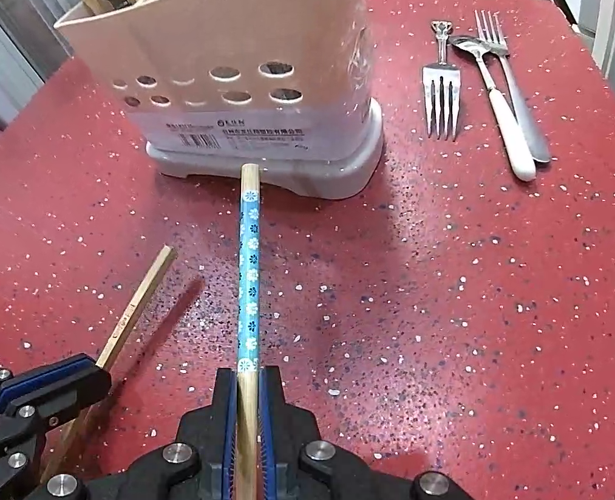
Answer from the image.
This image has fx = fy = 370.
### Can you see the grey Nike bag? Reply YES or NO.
NO

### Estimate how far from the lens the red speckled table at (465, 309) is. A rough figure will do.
approximately 6 inches

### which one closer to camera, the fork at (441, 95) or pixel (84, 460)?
pixel (84, 460)

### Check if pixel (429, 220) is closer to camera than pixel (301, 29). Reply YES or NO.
NO

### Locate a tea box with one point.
I can't tell, because I don't see any tea box.

